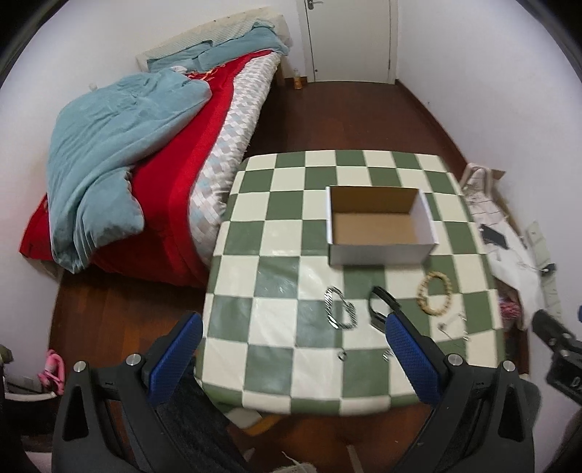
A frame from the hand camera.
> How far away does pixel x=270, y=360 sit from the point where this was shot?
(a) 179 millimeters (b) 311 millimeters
b
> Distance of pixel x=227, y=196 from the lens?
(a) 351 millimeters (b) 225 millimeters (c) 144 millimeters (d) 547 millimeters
d
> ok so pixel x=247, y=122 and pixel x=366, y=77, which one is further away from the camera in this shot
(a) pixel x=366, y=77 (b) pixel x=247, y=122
a
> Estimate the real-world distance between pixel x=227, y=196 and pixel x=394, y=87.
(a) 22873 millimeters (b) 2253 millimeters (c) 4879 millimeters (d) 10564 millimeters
b
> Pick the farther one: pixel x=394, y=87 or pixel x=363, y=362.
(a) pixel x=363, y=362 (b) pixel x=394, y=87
b
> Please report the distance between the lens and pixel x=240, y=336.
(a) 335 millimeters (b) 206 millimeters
a
